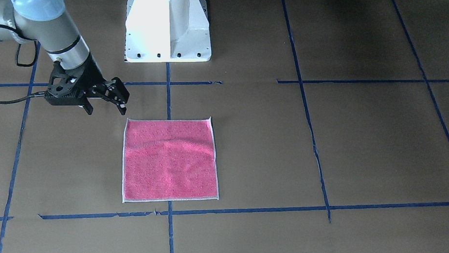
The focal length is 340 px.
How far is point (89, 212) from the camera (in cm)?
82.5
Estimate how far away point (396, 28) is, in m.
1.134
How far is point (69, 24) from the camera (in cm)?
61.6
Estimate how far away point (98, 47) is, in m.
1.041
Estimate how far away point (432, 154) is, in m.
0.931
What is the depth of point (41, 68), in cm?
99.8
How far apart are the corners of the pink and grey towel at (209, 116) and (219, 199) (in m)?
0.246
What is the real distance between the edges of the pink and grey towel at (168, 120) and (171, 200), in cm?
23.2
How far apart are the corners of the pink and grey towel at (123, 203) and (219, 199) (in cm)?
24.3
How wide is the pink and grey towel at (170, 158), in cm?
24.6
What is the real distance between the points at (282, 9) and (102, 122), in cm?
72.2
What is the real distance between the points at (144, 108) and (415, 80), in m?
0.846
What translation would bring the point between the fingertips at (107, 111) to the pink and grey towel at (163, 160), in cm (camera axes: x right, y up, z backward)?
13.7, -11.9, -4.6
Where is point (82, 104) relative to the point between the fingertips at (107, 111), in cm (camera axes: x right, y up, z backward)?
-5.0, 1.2, 3.2
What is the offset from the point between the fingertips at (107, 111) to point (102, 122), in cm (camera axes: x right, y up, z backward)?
-3.6, -1.2, -9.2
